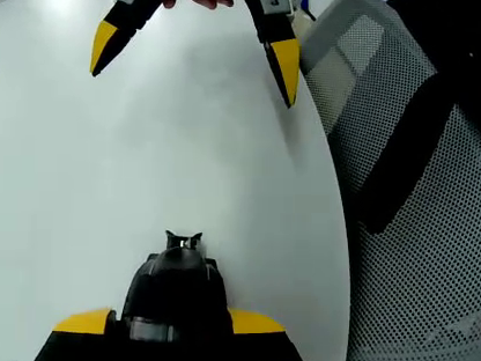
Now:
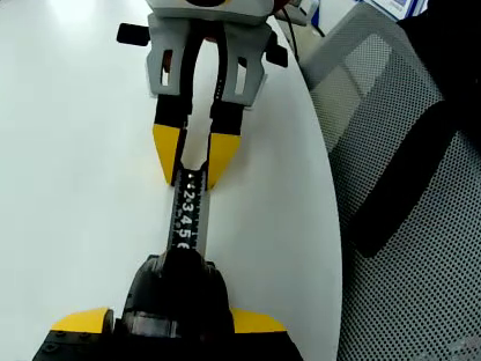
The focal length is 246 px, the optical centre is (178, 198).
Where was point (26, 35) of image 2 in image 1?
[16, 40]
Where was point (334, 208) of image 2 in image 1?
[336, 192]
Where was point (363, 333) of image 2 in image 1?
[373, 315]
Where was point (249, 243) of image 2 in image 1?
[253, 232]
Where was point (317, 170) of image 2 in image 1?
[317, 155]
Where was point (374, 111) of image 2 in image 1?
[369, 91]
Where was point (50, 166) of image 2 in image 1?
[49, 169]
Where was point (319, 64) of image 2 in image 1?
[313, 48]
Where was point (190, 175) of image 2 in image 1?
moved
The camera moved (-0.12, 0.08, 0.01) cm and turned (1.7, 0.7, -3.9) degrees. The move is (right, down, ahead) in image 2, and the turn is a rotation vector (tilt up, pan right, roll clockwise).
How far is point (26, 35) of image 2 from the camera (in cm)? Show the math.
In image 1: (16, 40)
Lens distortion: too large to triangulate
Estimated depth ≈ 36.4 cm
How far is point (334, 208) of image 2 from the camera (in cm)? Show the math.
In image 1: (336, 192)
Lens distortion: too large to triangulate
Estimated depth ≈ 20.2 cm
